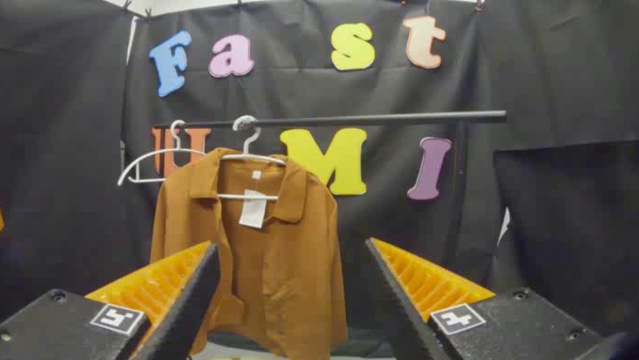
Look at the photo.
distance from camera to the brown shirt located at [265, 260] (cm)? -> 65.8
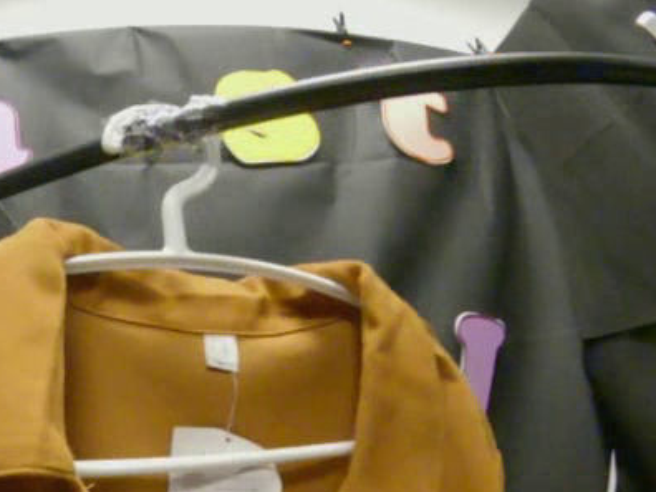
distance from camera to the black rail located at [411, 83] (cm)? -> 22.3
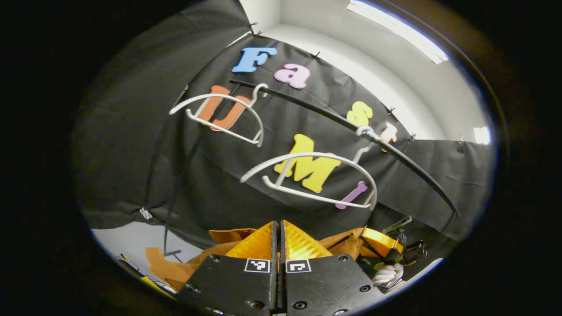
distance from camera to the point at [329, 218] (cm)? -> 83.4
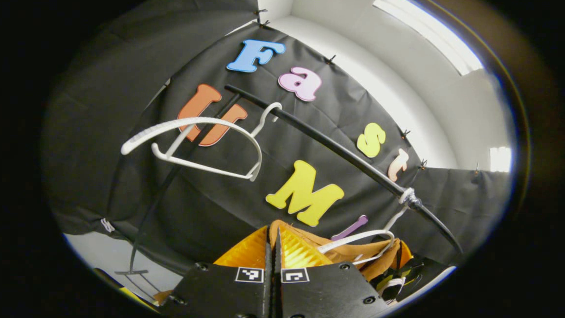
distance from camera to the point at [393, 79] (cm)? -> 123.2
